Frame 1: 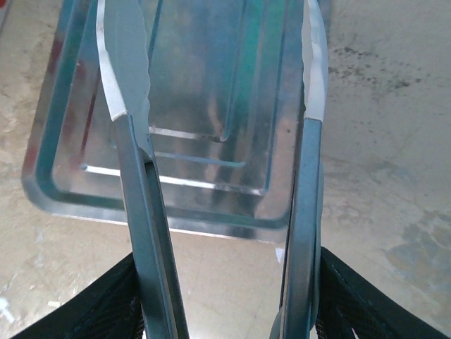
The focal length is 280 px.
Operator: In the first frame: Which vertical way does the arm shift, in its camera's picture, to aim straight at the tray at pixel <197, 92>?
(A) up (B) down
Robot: A
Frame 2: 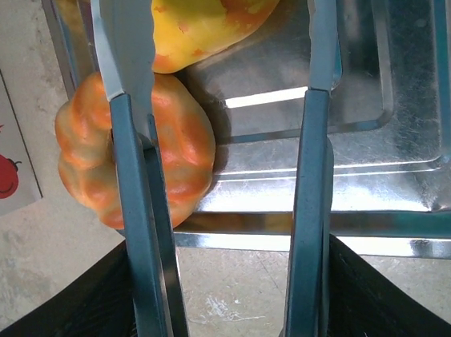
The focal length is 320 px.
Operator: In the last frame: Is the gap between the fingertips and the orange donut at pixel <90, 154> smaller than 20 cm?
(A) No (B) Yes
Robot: B
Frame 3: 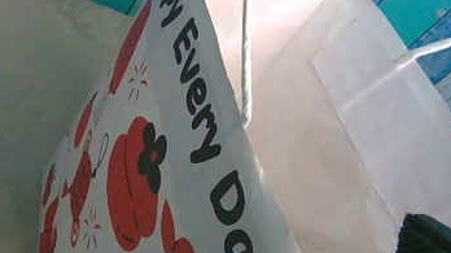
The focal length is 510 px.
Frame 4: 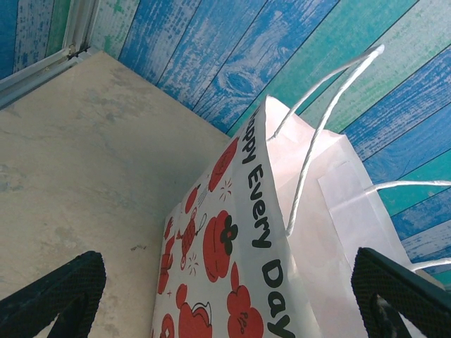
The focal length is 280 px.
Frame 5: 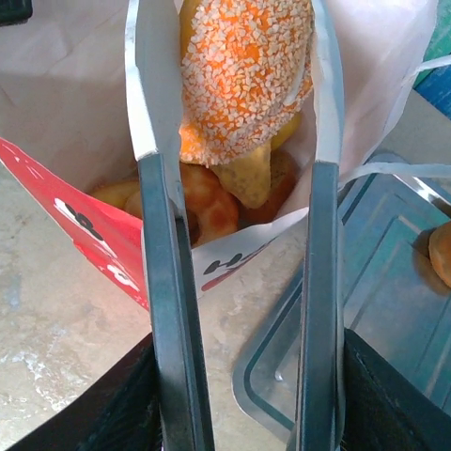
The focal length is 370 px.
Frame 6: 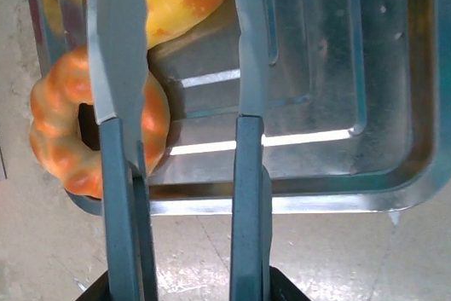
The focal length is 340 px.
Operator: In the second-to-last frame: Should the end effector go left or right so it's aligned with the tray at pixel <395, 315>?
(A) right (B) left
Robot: A
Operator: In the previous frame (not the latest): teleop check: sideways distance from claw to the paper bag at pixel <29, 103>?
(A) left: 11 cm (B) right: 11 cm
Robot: A
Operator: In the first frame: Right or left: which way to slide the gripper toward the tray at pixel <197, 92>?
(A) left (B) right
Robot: A
